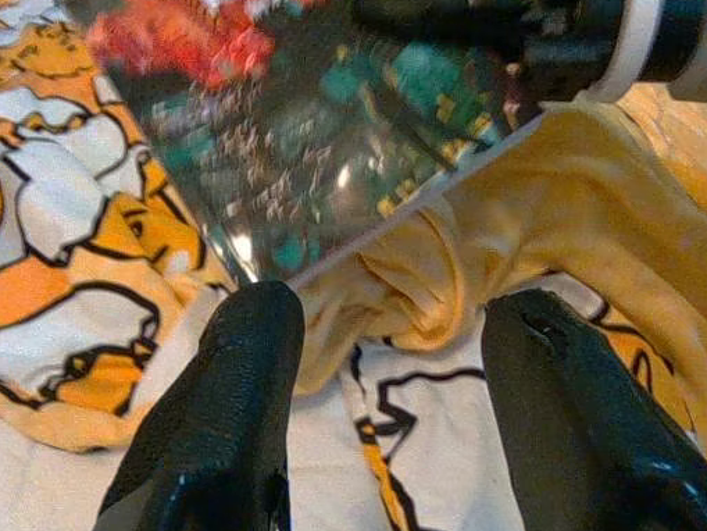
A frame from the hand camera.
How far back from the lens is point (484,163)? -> approximately 23.7 centimetres
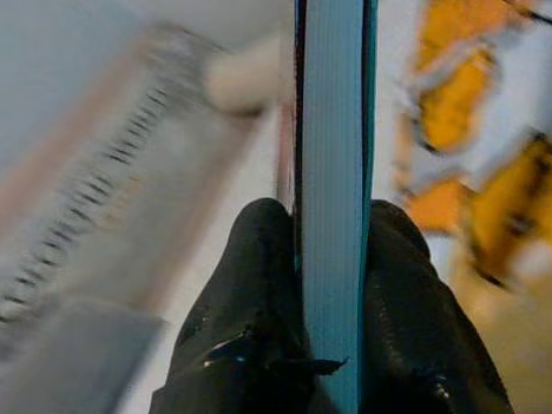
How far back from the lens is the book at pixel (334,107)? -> approximately 6.7 centimetres
